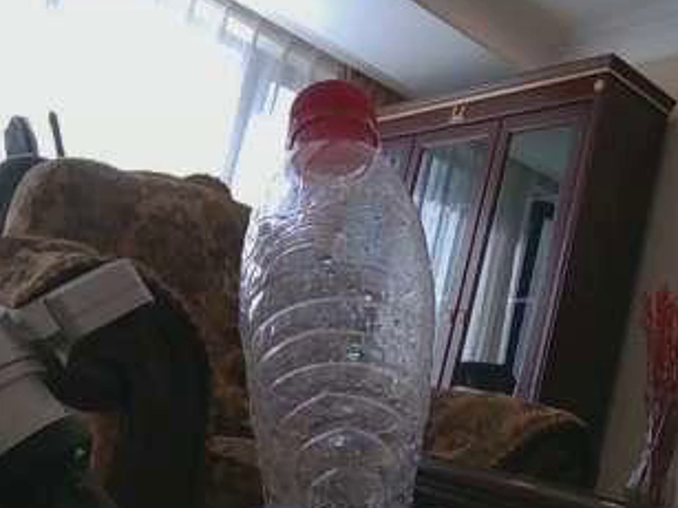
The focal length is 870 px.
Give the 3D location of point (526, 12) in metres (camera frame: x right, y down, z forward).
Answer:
(0.839, -1.080, 4.032)

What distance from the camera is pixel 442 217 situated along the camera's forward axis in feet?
12.356

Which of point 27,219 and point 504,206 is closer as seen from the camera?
point 27,219

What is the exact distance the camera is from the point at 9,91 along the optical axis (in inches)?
144.34

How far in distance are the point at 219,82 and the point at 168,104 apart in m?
0.298

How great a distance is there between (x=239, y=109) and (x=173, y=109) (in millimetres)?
354

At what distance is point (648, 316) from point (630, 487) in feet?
1.915

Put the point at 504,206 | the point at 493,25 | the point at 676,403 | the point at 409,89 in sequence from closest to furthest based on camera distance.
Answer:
the point at 676,403 → the point at 504,206 → the point at 493,25 → the point at 409,89

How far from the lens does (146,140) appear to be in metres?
3.987

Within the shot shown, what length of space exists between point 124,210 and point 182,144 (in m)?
2.269

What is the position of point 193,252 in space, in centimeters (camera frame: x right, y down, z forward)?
(-33.2, 0.0, 196.1)

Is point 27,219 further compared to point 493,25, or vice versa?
point 493,25

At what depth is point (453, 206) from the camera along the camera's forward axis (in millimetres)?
3794

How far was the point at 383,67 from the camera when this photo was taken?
14.607 ft

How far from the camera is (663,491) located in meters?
2.799

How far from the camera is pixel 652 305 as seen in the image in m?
2.972

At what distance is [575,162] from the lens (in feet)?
10.683

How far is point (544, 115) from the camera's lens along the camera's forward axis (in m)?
3.475

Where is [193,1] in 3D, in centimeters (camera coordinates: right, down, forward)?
(-68.8, -117.9, 413.7)

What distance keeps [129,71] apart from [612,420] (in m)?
2.549

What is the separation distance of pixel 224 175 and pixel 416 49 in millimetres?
1077

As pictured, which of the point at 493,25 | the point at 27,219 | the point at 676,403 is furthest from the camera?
the point at 493,25

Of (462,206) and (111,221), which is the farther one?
(462,206)
